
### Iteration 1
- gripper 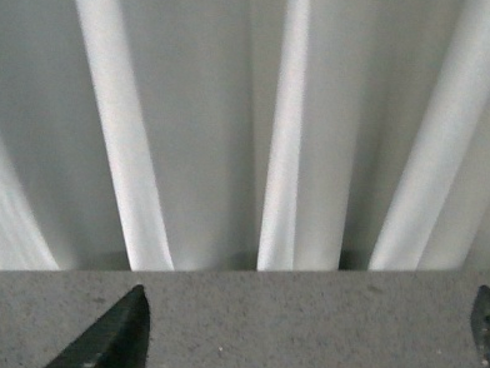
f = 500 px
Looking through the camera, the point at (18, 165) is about 447mm away.

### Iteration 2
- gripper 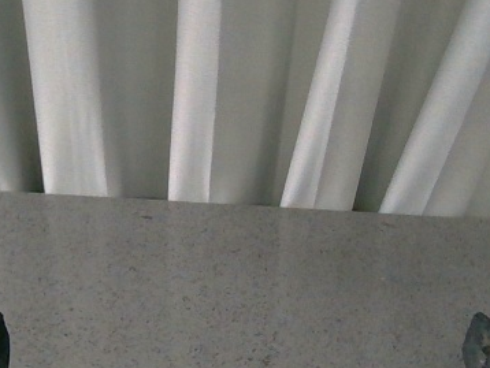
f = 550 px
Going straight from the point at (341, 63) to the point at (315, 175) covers 140mm.
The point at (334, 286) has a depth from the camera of 544mm.
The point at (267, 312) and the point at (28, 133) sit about 368mm from each other.
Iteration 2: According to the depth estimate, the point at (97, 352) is 436mm from the camera.
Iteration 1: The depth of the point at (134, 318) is 88mm.
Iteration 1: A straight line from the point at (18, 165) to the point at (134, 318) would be 405mm long.
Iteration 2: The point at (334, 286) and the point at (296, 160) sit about 167mm from each other.
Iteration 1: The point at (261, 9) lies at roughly 376mm from the camera.
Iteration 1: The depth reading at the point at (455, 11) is 359mm.
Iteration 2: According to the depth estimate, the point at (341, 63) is 567mm from the camera.
